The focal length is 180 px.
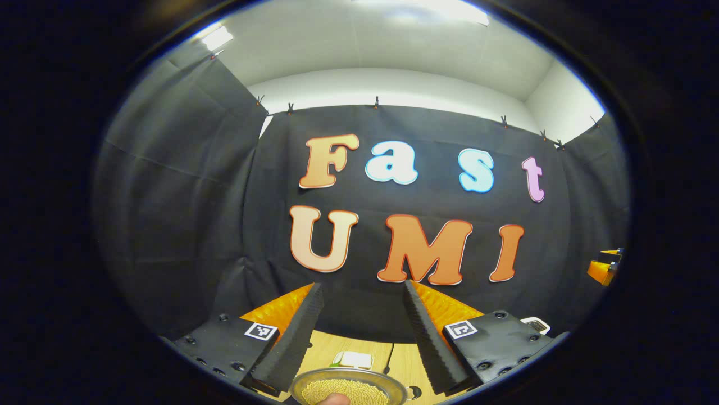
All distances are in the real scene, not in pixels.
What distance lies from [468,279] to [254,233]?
35.94 inches

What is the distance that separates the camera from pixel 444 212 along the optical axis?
1.850ft

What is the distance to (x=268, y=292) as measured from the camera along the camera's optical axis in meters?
0.683

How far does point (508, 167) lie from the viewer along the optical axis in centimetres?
50.1

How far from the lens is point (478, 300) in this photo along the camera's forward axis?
50.1 centimetres

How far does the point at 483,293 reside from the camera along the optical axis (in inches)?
19.68

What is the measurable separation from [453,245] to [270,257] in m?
0.742

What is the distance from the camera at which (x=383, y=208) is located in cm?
60.9

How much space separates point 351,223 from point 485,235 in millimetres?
493

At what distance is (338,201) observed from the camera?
0.648 metres

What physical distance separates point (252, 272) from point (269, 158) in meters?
0.611

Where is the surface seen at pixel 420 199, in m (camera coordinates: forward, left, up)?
(0.583, -0.212, 0.023)

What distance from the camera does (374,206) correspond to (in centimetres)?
61.6

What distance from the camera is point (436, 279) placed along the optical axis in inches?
21.21

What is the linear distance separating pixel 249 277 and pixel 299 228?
414mm

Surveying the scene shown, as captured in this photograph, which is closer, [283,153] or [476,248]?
[476,248]

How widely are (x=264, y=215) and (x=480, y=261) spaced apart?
91.4 cm

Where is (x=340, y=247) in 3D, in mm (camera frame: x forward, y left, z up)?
(627, 62, -171)

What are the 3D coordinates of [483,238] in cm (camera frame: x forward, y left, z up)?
(52.2, -45.0, -13.6)
